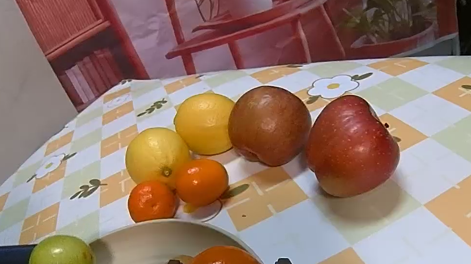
<question>Out of the red apple near <352, 152> and the small orange near <201, 180>, which is the smaller object in actual size?
Options: the small orange | the red apple</question>
<answer>the small orange</answer>
<question>Which vertical direction in the frame gets the green apple near <58, 251> over to the small orange near <201, 180>?
Options: down | up</question>
<answer>up</answer>
<question>From the camera's view, to reach the green apple near <58, 251>, which way must the red apple near <352, 152> travel horizontally?
Options: right | left</question>
<answer>left</answer>
